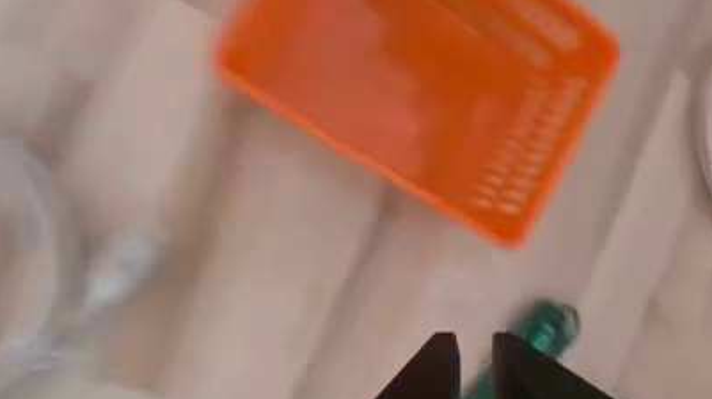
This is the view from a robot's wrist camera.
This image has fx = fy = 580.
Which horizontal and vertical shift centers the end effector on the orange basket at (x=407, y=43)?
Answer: Left: 20 mm, up: 61 mm.
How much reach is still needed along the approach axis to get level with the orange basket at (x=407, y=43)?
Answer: 216 mm.
